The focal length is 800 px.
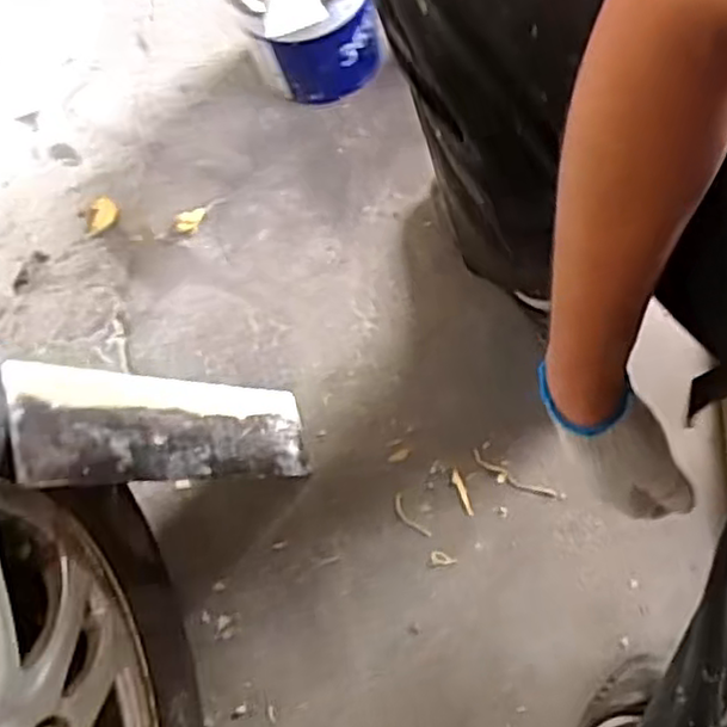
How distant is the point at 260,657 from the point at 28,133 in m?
0.680

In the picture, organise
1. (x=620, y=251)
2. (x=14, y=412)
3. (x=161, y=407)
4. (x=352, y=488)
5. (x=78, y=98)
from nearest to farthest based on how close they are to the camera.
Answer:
1. (x=620, y=251)
2. (x=14, y=412)
3. (x=161, y=407)
4. (x=352, y=488)
5. (x=78, y=98)

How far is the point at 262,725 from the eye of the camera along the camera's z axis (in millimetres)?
780

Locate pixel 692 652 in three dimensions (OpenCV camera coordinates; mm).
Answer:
(151, 132, 361)

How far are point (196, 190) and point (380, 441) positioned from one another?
37.0 cm

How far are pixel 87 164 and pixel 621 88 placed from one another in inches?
31.77

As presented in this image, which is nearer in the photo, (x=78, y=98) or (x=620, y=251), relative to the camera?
(x=620, y=251)

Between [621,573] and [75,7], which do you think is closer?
[621,573]

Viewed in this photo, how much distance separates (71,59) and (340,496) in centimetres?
66.3

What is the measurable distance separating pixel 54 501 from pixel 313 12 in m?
0.506

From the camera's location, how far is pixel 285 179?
0.933 meters

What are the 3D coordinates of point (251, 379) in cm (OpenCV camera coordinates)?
(-11.1, 1.2, 87.0)

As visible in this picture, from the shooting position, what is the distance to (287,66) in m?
0.878

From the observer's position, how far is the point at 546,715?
736 millimetres

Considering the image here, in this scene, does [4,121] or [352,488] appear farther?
[4,121]

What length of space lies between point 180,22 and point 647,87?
0.878 metres

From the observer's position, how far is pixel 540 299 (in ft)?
2.342

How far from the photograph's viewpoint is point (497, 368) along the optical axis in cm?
83.5

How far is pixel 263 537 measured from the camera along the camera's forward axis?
2.699 ft

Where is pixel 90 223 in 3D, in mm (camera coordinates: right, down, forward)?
(-304, -164, 967)

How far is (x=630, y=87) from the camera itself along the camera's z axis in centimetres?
31.8

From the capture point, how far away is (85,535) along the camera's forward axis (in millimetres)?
678

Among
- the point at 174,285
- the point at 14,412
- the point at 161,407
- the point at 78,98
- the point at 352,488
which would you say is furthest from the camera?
the point at 78,98
